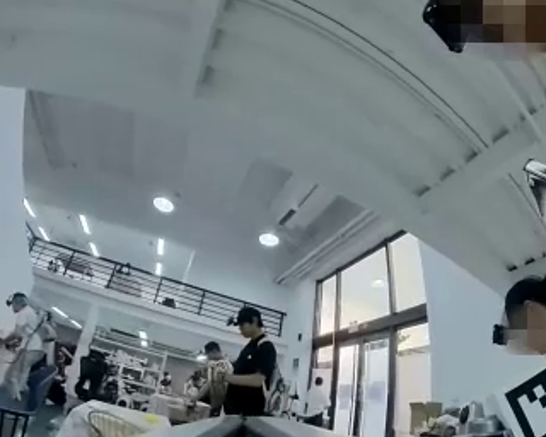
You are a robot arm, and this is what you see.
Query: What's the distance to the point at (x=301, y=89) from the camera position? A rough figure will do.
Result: 1.6 m
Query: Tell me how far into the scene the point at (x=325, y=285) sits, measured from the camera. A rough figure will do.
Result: 7.0 m
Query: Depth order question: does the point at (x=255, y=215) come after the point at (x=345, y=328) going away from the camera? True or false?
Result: true
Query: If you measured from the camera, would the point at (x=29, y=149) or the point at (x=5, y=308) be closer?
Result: the point at (x=5, y=308)
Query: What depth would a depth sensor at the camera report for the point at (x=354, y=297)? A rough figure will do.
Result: 5.7 m
